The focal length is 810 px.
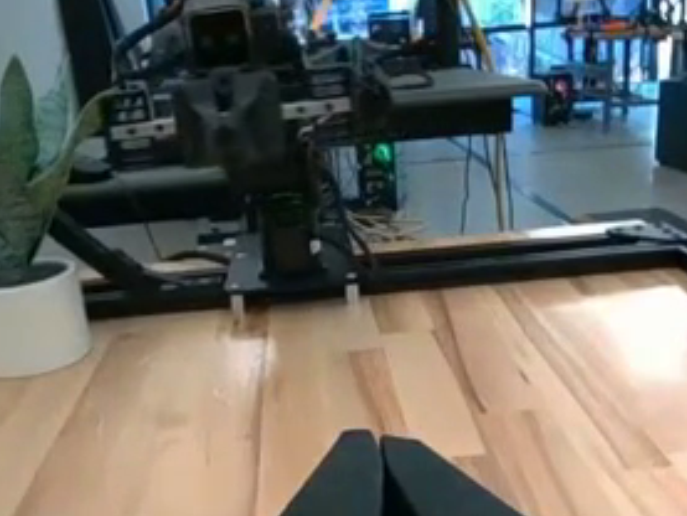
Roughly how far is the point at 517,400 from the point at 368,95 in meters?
0.238

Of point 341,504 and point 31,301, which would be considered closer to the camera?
point 341,504

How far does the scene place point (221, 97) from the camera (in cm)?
55.9

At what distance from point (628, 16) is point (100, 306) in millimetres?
5070

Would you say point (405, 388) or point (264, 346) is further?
point (264, 346)

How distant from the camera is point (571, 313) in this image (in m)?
0.682

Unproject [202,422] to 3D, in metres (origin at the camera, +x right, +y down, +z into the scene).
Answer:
(-0.096, 0.112, 0.533)

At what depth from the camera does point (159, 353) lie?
0.656m

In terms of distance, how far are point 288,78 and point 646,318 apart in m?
0.343

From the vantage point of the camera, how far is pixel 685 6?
4869 mm

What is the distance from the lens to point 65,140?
23.72 inches

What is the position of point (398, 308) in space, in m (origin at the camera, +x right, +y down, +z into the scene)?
(0.048, 0.047, 0.724)

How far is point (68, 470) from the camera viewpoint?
482 millimetres

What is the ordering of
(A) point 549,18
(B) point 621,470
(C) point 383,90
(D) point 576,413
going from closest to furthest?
(B) point 621,470 → (D) point 576,413 → (C) point 383,90 → (A) point 549,18

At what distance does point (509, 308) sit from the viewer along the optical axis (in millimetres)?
705

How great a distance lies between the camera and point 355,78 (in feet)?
1.921

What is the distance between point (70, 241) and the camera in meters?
0.721

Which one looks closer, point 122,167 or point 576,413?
point 576,413

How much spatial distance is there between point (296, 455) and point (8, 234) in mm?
315

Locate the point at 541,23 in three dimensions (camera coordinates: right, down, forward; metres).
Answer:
(1.228, -1.447, 5.186)

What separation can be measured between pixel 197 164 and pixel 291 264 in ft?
0.703

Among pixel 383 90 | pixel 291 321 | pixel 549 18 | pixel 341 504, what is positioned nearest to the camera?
pixel 341 504

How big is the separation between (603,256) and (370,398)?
33.9 cm
